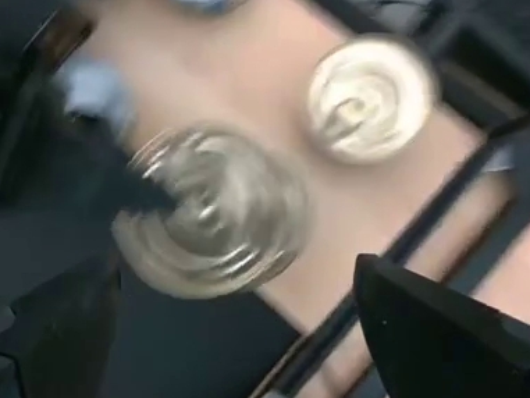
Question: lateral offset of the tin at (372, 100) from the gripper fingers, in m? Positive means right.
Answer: 0.105

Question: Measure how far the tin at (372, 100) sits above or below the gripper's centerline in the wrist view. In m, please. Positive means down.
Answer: -0.005

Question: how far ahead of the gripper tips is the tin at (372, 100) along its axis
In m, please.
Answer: 0.212

